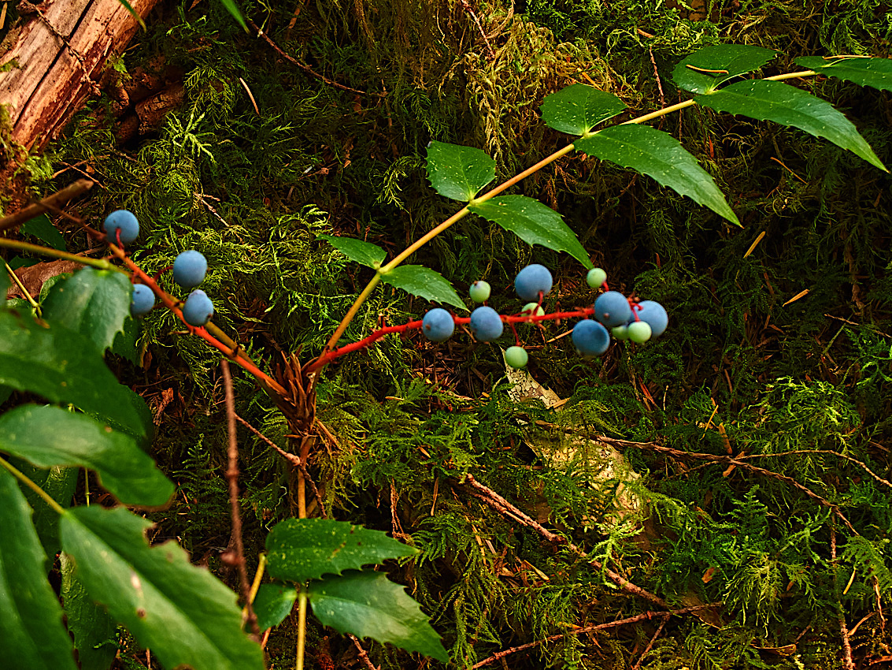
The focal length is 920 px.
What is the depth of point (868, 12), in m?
0.347
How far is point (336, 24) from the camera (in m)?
0.356
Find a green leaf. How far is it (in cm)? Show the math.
Pixel: (657, 162)
Edges: (598, 132), (739, 221)
Apparent size = √((739 − 598)² + (221 − 132)²) = 167 px
Actual size ≈ 5.0 cm
Depth = focal length × actual size / apparent size = 920 × 5.0 / 167 = 27.5 cm
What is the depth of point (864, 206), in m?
0.354
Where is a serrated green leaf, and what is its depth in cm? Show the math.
Pixel: (790, 112)
Edges: (697, 95), (886, 171)
Apparent size = √((886 − 697)² + (171 − 95)²) = 204 px
Actual size ≈ 6.3 cm
Depth = focal length × actual size / apparent size = 920 × 6.3 / 204 = 28.4 cm
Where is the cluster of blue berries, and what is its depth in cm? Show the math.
Pixel: (535, 292)
Edges: (424, 315), (668, 317)
Apparent size = √((668 − 424)² + (317 − 315)²) = 244 px
Actual size ≈ 6.3 cm
Depth = focal length × actual size / apparent size = 920 × 6.3 / 244 = 23.8 cm
